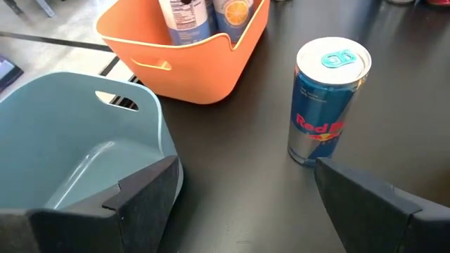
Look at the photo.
Which is nearer to us in this shot, the blue soda can or the blue bin?
[A] the blue bin [B] the blue soda can
Answer:
B
Do you know how wide the blue soda can is?
[A] 70 millimetres [B] 47 millimetres
Answer:
B
